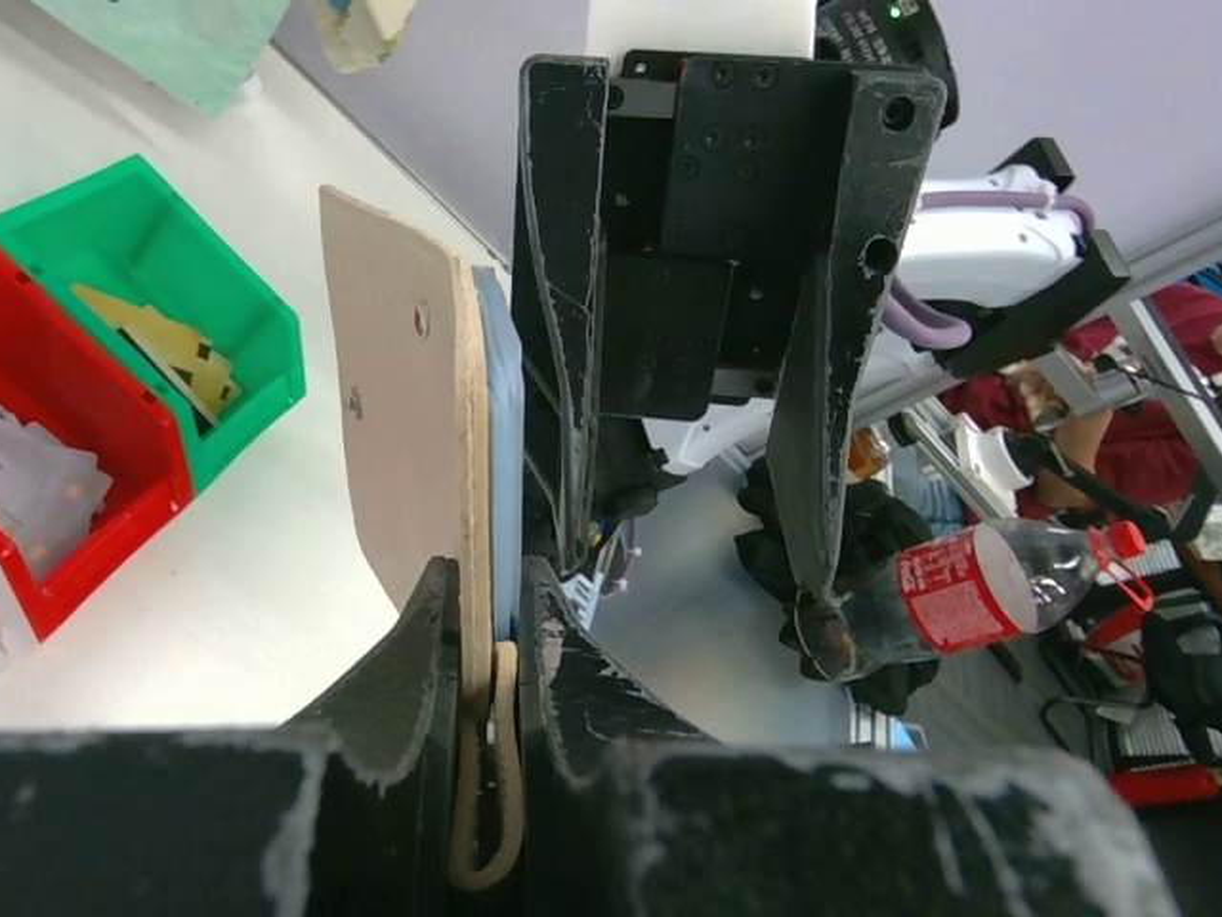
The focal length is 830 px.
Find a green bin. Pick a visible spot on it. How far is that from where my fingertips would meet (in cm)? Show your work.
Where the fingertips would meet: at (491, 564), depth ≈ 14.9 cm
Green bin: at (115, 237), depth ≈ 53.9 cm
Ahead = object depth - fingertip depth = 53.9 - 14.9 = 39.0 cm
Right of the fingertips ≈ -25.2 cm
Down from the fingertips ≈ -16.5 cm
Distance = √(ahead² + right² + down²) = √(39.0² + (-25.2)² + (-16.5)²) = 49.3 cm
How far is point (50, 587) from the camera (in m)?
0.411
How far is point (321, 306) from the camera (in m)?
0.668
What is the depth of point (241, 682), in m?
0.500
